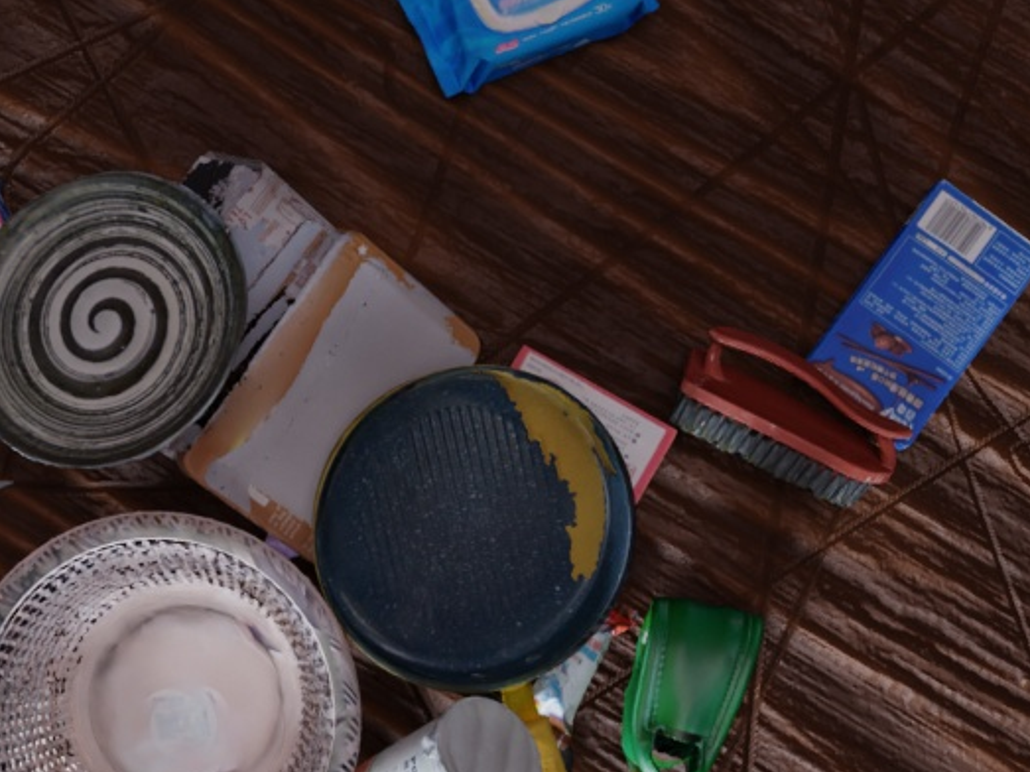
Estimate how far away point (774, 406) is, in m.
1.108
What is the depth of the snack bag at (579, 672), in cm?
115.2
